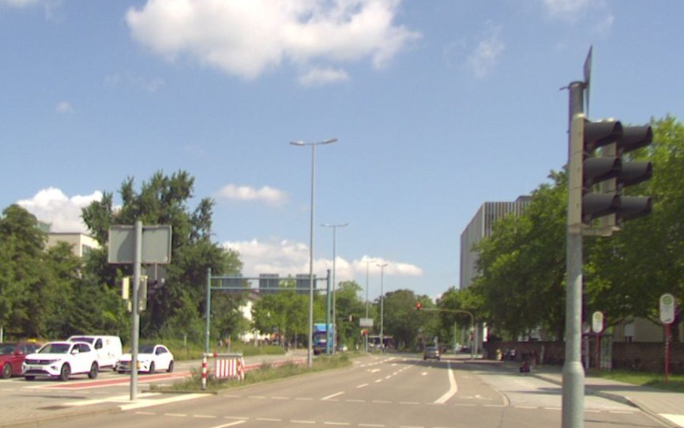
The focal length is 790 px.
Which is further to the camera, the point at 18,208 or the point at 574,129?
the point at 18,208

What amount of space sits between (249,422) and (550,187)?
6887 centimetres

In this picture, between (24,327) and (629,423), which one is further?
(24,327)

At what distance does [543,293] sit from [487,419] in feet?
168

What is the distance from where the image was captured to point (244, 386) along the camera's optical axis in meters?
24.7

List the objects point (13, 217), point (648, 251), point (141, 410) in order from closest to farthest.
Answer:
point (141, 410)
point (648, 251)
point (13, 217)

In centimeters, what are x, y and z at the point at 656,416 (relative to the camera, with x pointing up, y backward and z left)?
(-443, -1889, -685)

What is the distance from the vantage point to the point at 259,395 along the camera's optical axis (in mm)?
22667

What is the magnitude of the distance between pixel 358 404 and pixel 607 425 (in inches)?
227

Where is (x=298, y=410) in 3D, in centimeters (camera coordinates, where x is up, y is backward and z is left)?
(-430, -1759, 96)

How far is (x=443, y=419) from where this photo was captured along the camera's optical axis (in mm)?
16327

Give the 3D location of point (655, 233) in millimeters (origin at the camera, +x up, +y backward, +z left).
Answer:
(-1475, -54588, -19190)

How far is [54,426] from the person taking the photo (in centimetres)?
1276

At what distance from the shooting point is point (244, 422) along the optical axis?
14.5m

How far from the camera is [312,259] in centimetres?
4336

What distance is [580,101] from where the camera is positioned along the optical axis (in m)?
6.85

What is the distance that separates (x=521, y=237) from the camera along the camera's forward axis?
7238 centimetres

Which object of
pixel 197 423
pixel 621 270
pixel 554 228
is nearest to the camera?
pixel 197 423

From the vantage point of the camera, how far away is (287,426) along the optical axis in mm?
13924

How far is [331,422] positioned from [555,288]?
186ft

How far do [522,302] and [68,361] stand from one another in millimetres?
52044

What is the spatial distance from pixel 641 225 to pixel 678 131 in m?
13.9

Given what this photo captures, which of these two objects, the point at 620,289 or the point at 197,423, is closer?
the point at 197,423
